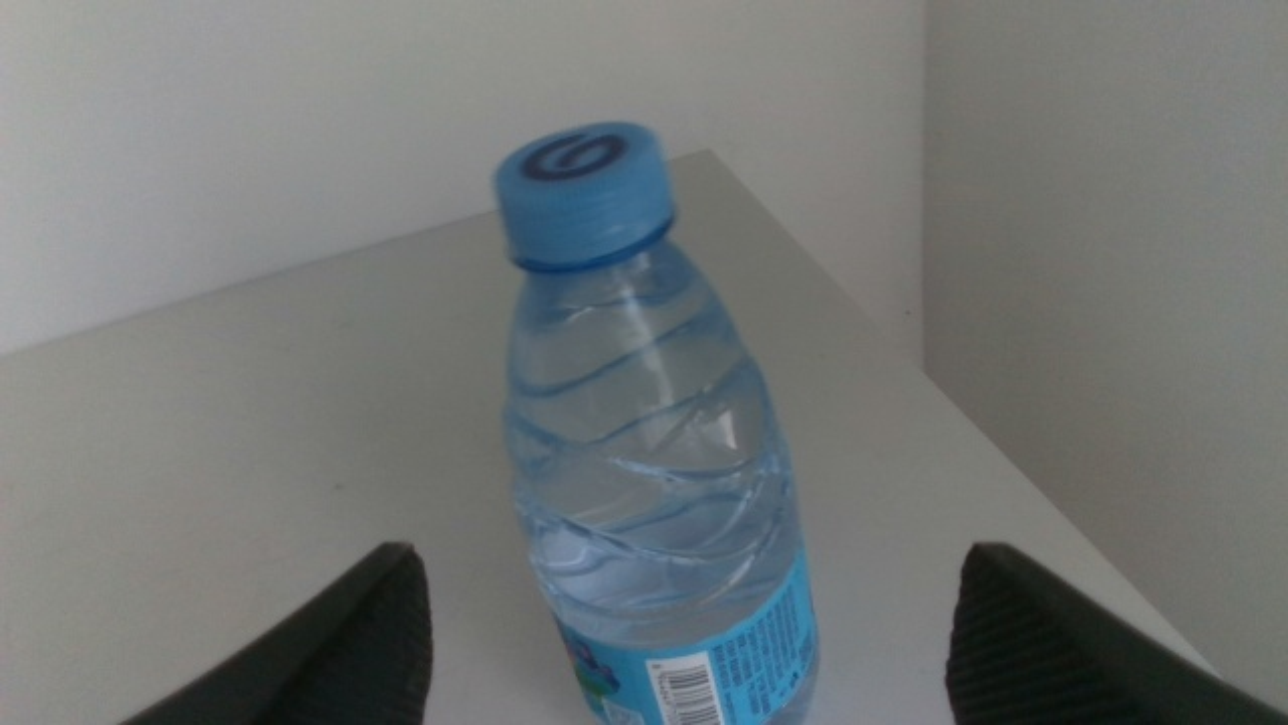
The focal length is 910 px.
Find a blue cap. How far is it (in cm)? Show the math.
Location: (584, 188)
Edge pixels: (501, 215), (666, 178)
Size in the image = √((666 - 501)² + (215 - 178)²) = 169 px
True size ≈ 3.0 cm
Distance = focal length × true size / size in the image = 910 × 3.0 / 169 = 16.2 cm
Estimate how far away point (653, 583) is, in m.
0.185
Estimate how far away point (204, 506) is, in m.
0.375
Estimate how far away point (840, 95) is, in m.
0.581
